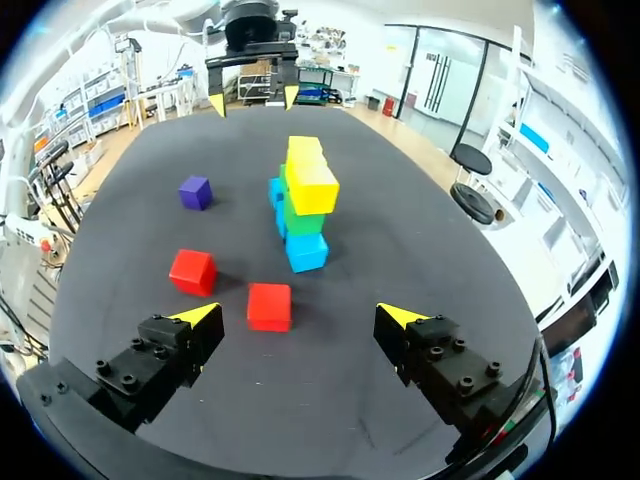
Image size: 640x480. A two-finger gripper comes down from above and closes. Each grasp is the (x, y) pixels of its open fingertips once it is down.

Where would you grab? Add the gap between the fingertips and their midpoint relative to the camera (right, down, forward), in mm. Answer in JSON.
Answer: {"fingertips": [[266, 188], [341, 192]], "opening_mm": 70, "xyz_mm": [-1, -40, 192]}

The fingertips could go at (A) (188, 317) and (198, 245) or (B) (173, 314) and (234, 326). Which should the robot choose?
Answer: A

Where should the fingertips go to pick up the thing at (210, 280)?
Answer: [[164, 278], [231, 282]]

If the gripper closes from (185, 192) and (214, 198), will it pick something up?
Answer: Yes

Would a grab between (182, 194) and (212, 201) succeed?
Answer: Yes

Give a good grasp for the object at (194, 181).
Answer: [[174, 210], [220, 188]]

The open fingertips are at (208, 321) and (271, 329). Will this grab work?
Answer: No

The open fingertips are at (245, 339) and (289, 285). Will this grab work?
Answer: Yes

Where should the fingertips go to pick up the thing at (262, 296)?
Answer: [[238, 310], [302, 313]]

